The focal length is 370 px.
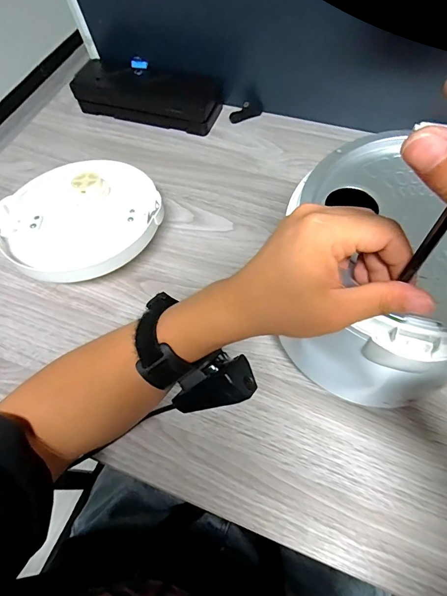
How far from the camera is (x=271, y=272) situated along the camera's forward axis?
0.712 feet

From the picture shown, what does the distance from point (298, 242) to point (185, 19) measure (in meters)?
0.60

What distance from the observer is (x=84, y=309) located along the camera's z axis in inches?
18.47

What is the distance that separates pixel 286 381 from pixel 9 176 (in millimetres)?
538

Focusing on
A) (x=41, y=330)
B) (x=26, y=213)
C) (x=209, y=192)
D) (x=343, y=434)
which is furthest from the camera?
(x=209, y=192)

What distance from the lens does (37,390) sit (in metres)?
0.29

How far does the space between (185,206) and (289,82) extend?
349mm

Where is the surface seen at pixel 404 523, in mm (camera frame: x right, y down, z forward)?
(167, 208, 339)

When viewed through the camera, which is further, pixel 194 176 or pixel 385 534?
pixel 194 176

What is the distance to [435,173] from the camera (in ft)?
0.45

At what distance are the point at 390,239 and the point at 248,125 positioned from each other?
0.50 m

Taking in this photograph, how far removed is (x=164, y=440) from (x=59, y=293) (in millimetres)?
236

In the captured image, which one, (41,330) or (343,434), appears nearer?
(343,434)

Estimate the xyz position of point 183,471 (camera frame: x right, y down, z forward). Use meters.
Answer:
(-0.040, 0.175, 0.371)

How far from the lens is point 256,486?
14.13 inches

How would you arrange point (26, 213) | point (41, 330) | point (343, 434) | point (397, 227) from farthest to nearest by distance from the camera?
point (26, 213), point (41, 330), point (343, 434), point (397, 227)

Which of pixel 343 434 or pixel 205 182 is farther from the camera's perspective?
pixel 205 182

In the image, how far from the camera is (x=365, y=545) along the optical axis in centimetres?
33.3

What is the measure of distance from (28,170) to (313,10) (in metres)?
0.54

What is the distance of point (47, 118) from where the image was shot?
66.1cm

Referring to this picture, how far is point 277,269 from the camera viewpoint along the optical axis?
21.4 cm

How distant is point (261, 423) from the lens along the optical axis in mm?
392

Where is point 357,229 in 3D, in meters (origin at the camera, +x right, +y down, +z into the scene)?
(0.073, -0.037, 0.199)
